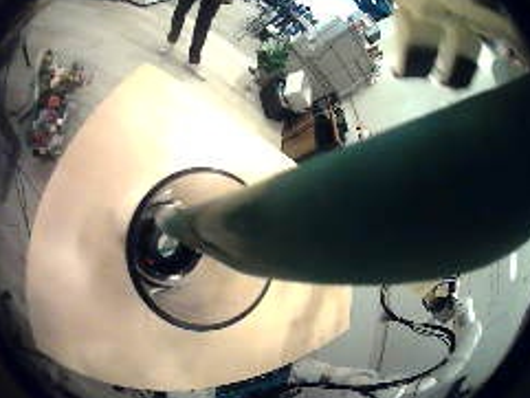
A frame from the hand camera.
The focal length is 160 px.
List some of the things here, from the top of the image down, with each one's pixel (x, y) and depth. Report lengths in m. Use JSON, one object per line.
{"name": "green plant", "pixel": [271, 56], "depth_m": 1.385}
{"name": "gray cabinet", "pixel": [337, 60], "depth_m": 1.593}
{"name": "white box", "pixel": [297, 93], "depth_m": 1.628}

